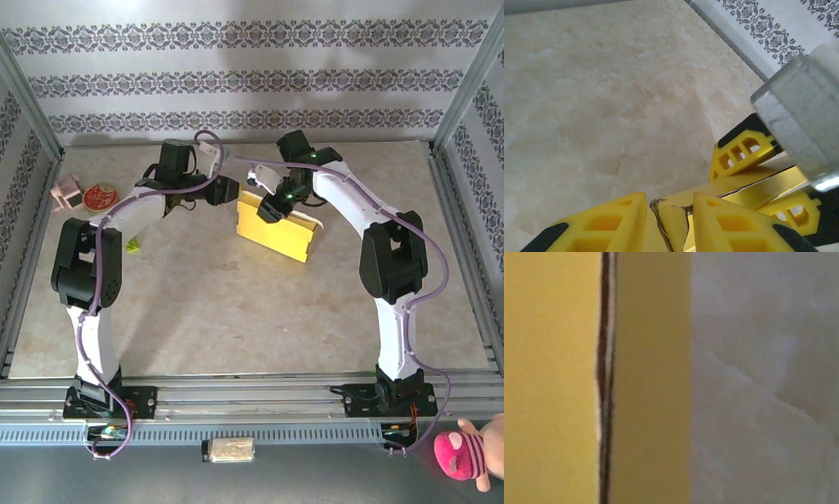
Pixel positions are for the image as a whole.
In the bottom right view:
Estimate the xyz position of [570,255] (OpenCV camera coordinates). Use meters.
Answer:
(-0.014, -0.017, 0.063)

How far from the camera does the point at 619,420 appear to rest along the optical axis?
2.29 inches

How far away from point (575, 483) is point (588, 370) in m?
0.015

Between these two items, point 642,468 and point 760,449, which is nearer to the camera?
point 642,468

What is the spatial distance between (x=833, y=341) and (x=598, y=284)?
6.50 inches

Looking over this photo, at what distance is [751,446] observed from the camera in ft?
0.672

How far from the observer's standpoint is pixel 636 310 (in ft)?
0.197

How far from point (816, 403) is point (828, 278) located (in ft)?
0.172

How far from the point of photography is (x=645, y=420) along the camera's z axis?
0.203 ft

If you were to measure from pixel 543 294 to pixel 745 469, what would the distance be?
0.515 feet

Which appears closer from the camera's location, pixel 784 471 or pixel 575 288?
pixel 575 288

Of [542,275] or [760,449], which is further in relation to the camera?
[760,449]

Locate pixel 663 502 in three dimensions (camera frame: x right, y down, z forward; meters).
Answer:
(-0.001, 0.017, 0.066)

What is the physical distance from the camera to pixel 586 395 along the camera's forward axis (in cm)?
6.3

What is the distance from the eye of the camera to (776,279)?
21.0 cm

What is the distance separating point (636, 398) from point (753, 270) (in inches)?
6.35

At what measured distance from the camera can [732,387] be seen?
206 millimetres

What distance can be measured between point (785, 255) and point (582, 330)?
166 millimetres

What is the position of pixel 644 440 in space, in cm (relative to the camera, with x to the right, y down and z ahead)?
(-0.4, 0.8, 6.2)

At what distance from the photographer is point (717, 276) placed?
0.208 metres

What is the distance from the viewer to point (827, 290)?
0.211 metres
